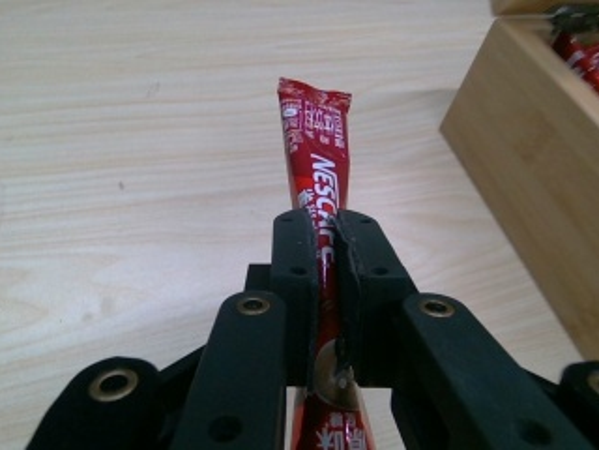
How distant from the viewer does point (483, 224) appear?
0.224m

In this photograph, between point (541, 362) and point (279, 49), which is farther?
point (279, 49)

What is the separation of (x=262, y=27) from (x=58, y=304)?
9.92 inches

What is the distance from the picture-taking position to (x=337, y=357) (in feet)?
0.281

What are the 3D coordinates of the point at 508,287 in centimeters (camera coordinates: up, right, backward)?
(-3.1, 10.2, -20.1)

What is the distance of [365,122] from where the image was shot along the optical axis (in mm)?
263

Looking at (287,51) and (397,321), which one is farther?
(287,51)

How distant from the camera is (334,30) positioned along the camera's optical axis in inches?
12.86

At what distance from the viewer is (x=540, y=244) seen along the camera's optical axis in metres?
0.199

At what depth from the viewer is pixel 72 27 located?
0.955ft

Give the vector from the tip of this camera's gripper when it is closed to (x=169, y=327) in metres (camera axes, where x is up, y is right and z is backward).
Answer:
(-0.036, -0.061, -0.056)

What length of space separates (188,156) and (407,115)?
14.6 cm

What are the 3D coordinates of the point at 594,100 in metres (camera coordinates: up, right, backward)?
(0.052, 0.123, -0.172)

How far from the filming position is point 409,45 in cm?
32.7

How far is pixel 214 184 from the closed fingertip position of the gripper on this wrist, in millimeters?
121

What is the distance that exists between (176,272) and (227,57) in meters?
0.176

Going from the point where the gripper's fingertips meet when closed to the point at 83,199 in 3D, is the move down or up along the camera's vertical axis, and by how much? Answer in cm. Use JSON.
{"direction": "up", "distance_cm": 2.0}

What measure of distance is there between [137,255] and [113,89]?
0.424ft

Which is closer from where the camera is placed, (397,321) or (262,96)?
(397,321)

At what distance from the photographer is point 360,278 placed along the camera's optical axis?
75 millimetres

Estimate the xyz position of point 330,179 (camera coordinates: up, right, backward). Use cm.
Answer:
(1.2, 0.8, -11.0)

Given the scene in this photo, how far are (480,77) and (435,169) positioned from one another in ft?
0.180

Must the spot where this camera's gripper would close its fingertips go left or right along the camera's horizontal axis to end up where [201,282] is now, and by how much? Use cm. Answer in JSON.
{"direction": "left", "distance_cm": 5.1}

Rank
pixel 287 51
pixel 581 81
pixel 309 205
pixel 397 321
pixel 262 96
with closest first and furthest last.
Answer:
pixel 397 321
pixel 309 205
pixel 581 81
pixel 262 96
pixel 287 51

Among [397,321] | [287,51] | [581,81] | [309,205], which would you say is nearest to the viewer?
[397,321]

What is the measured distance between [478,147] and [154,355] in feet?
0.657

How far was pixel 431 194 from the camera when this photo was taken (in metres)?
0.232
